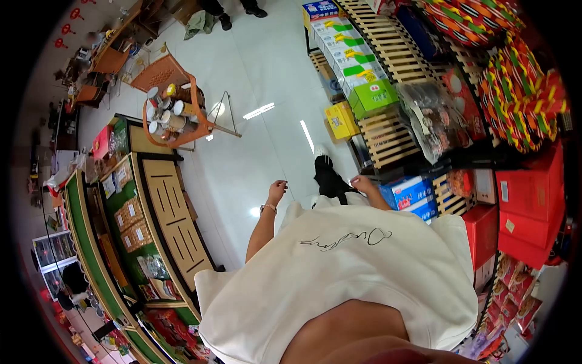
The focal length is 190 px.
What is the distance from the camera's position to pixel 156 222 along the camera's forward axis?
1.019 m

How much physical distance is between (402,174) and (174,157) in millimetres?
1860

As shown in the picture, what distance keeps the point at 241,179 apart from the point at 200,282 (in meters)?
1.359

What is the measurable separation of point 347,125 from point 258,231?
3.070 ft

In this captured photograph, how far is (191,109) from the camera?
92.8 centimetres

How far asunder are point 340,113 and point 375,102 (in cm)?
38.9

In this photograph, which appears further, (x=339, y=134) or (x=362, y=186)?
(x=339, y=134)

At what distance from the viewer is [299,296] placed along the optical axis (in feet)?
0.623

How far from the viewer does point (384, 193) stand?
0.875 meters

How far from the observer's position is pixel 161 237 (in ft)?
3.286

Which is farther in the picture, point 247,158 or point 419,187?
point 247,158

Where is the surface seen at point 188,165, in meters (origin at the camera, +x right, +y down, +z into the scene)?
(-1.048, -0.167, 1.607)

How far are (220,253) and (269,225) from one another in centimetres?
136.3

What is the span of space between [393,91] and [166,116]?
1.255 m

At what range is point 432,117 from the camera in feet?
1.809

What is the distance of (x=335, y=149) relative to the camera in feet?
4.622

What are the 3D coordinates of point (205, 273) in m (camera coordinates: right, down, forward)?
(-0.167, 0.167, 0.285)

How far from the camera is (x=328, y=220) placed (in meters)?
0.384

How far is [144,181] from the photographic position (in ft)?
3.450

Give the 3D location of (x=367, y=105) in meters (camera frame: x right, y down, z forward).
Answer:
(0.347, -0.375, 0.796)

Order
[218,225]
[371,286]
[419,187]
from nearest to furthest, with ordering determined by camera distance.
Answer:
[371,286] → [419,187] → [218,225]

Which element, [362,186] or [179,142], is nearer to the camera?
[362,186]

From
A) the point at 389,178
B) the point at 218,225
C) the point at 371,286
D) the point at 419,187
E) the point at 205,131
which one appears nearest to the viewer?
the point at 371,286
